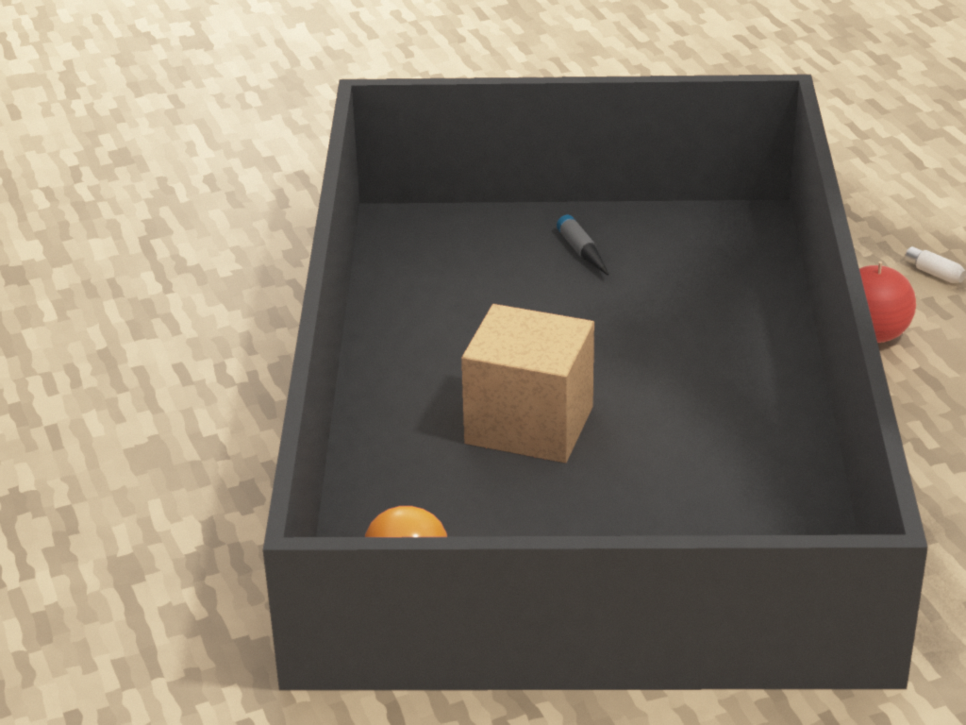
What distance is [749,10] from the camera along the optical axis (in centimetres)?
202.8

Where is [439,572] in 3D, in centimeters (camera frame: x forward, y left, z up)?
(119.7, 2.7, -12.8)

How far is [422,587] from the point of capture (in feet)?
3.952

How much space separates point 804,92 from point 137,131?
631mm

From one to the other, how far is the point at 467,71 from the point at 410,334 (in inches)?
17.81

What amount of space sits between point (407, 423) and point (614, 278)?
0.831 ft

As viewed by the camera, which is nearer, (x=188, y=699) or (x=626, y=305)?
(x=188, y=699)

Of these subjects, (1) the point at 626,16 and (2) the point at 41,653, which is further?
(1) the point at 626,16

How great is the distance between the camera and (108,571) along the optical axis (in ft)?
4.445

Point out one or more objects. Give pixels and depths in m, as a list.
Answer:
- plug [936,265]: 1.615 m
- box [528,382]: 1.401 m

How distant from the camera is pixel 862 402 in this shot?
4.402 ft

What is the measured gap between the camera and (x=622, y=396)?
1.498m

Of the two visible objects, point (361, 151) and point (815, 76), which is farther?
point (815, 76)

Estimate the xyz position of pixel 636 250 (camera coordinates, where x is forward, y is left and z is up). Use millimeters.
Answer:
(1662, -130, 94)

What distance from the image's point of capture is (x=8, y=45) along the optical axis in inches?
78.75

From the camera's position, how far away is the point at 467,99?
1.669m

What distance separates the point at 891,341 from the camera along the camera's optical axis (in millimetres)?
1553

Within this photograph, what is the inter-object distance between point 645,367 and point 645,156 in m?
0.251
